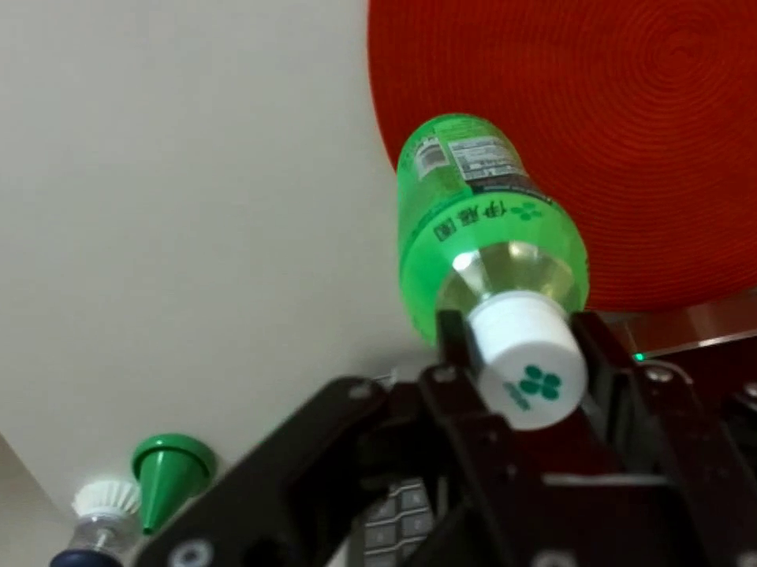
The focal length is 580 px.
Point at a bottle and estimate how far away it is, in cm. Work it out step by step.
Location: (489, 241)
Endpoints: (399, 273), (587, 271)
Size in pixels = √((587 - 399)² + (273 - 271)²) = 188 px
Physical size ≈ 6.6 cm
Distance = focal length × physical size / size in pixels = 580 × 6.6 / 188 = 20.4 cm
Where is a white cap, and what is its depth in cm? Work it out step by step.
Location: (531, 379)
Endpoints: (519, 290), (539, 427)
Size in pixels = √((539 - 519)² + (427 - 290)²) = 138 px
Physical size ≈ 3.9 cm
Distance = focal length × physical size / size in pixels = 580 × 3.9 / 138 = 16.4 cm
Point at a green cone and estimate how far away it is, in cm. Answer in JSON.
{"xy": [173, 459], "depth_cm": 48.4}
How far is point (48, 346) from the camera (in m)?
0.442
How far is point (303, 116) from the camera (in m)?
0.359
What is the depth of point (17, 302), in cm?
42.0
